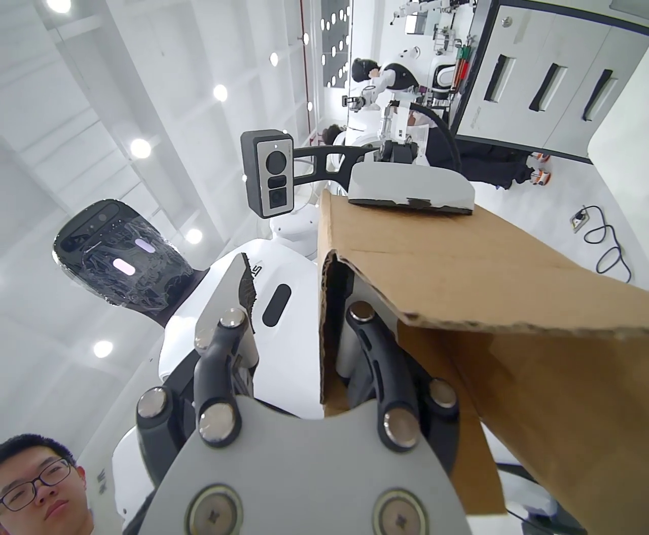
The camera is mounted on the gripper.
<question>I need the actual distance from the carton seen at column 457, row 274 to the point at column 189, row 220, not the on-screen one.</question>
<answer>approximately 4792 millimeters</answer>
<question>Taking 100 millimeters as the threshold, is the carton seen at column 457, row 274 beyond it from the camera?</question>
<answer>no</answer>
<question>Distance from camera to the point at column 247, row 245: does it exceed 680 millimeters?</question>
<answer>no</answer>
